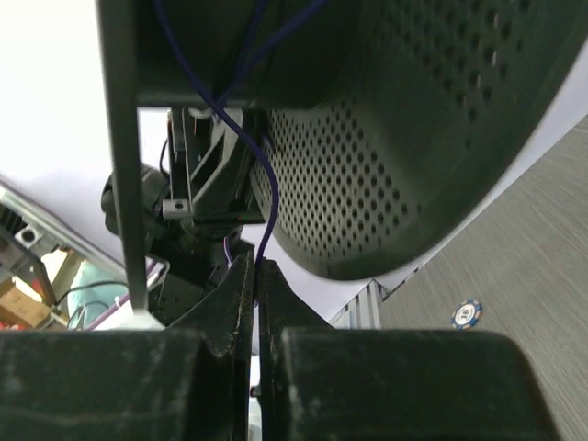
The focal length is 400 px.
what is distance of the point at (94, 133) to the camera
roughly 67.4 cm
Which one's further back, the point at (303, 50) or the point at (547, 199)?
the point at (547, 199)
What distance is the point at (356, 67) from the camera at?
roughly 11.4 cm
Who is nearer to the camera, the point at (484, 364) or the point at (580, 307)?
the point at (484, 364)
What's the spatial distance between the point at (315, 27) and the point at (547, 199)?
roughly 46.8 cm
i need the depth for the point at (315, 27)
roughly 11.1 cm
